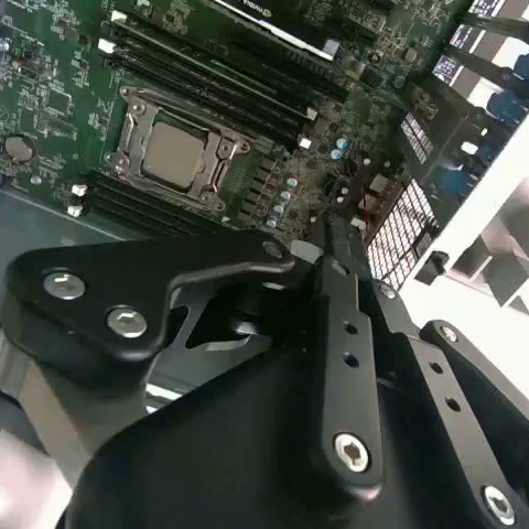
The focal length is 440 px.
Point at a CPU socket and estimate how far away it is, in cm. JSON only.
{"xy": [175, 153], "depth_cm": 33.7}
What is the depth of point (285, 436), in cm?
7.2
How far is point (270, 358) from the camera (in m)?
0.088
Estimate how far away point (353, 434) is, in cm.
6.8
